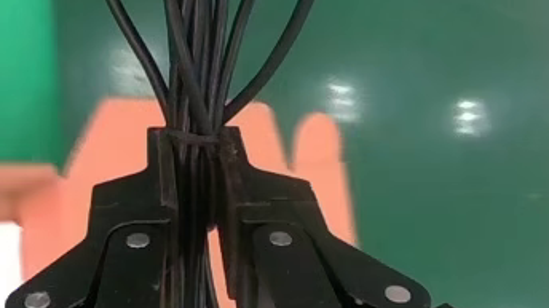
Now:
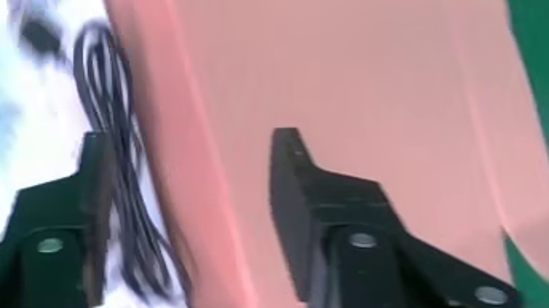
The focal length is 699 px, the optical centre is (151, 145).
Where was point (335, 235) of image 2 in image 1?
on the gripper
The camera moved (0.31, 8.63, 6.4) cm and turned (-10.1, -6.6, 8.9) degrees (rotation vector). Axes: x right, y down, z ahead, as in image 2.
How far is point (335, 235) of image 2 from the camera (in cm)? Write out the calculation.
In image 1: it moves with the camera, so can't triangulate
Estimated depth ≈ 12.4 cm
